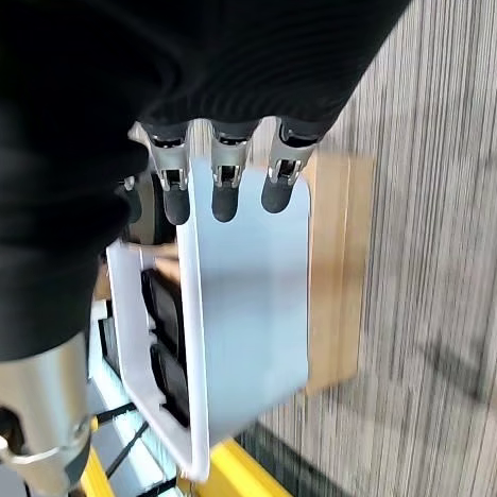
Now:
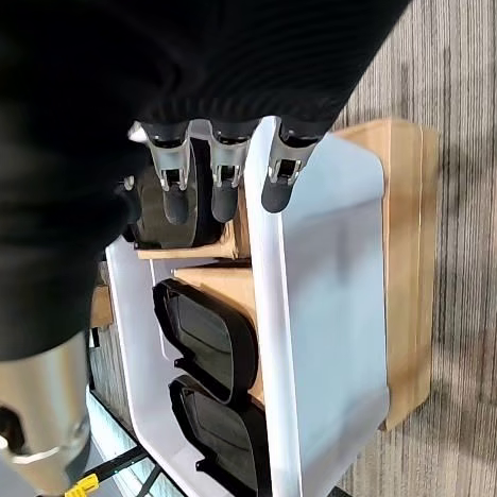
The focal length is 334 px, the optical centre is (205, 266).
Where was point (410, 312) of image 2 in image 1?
[337, 304]
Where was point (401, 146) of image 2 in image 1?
[328, 174]
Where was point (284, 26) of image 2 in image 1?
on the gripper
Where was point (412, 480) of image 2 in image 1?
[341, 438]
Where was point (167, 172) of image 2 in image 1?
on the gripper
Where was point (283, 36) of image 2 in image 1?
on the gripper
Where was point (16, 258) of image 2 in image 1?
on the gripper
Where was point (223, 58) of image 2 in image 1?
on the gripper
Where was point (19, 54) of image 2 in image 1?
on the gripper
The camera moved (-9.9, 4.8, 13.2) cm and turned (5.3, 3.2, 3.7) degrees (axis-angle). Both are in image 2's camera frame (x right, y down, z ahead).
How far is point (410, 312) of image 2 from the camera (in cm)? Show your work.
Match in image 1: (337, 304)
Lens distortion: small
Corrected for the turn = (337, 304) rotated by (-5.3, -3.2, -3.7) degrees = (321, 327)
Disparity in x = 321 - 410 = -89 px
Pixels from centre = 321 - 205 = 116 px
Depth = (focal length * move right - pixels from centre * move ahead) / disparity = (334 * (-9.9) - 116 * 13.2) / (-89) = (-3306.6 - 1531.2) / (-89) = -4837.8 / (-89) = 54.4 cm
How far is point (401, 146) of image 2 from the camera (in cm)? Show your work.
Match in image 1: (328, 174)
Lens distortion: small
Corrected for the turn = (328, 174) rotated by (-5.3, -3.2, -3.7) degrees = (300, 201)
Disparity in x = 300 - 401 = -101 px
Pixels from centre = 300 - 205 = 95 px
Depth = (focal length * move right - pixels from centre * move ahead) / disparity = (334 * (-9.9) - 95 * 13.2) / (-101) = (-3306.6 - 1254) / (-101) = -4560.6 / (-101) = 45.2 cm
